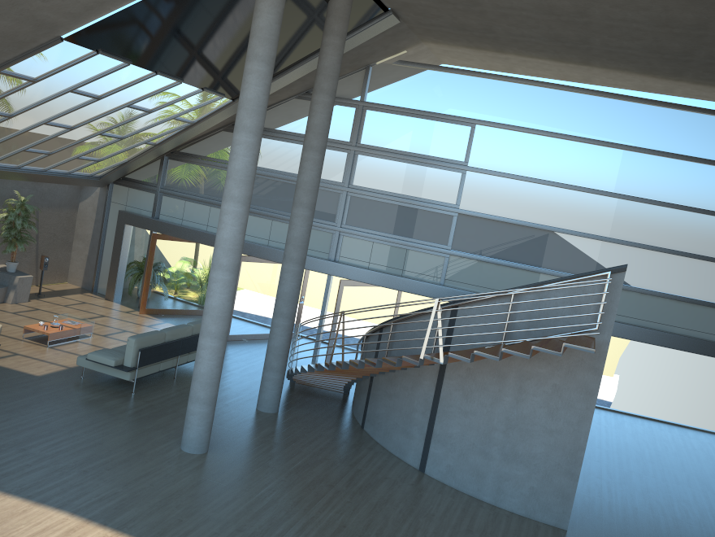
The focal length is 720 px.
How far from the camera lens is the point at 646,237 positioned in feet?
47.2

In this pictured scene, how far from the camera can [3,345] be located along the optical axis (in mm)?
13033

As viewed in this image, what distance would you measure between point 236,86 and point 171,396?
6123 millimetres

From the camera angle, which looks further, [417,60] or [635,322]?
[417,60]

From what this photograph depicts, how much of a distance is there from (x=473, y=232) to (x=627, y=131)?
3649 millimetres

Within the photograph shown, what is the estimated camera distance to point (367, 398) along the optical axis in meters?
12.1

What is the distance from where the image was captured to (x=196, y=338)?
526 inches

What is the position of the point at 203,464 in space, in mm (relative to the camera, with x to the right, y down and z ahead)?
(-2034, 2592, 9582)

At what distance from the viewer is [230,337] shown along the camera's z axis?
53.7ft

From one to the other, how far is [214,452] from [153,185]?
9.48 metres

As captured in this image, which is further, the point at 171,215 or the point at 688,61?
the point at 171,215

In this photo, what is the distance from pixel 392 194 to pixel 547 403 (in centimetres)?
686

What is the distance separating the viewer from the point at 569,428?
31.4 ft

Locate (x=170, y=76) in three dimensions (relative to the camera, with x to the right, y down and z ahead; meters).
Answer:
(-3.27, -3.35, 12.61)

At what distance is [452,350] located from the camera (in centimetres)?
1045

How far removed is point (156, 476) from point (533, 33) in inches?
366

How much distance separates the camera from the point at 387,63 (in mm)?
15226

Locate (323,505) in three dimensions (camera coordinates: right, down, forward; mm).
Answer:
(-420, 2960, 9050)

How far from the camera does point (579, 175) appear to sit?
1448 cm

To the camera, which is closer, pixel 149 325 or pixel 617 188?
pixel 617 188

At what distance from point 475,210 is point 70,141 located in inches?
329

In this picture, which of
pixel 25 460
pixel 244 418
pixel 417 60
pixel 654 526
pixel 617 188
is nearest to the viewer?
pixel 25 460

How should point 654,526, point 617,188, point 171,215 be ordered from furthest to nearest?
point 171,215
point 617,188
point 654,526
